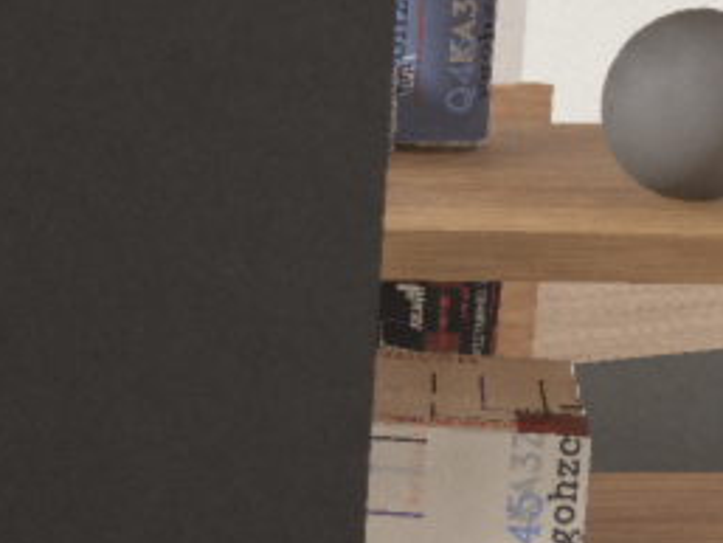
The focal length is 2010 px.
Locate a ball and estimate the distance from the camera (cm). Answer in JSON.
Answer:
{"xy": [699, 105], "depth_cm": 68.1}

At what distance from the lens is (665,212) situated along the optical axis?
69.0 cm

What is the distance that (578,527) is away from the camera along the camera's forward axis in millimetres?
707

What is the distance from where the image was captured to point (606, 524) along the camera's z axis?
0.905 metres

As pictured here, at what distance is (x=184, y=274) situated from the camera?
1.389 feet

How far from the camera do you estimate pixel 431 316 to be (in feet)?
2.785

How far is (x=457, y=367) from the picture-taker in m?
0.795
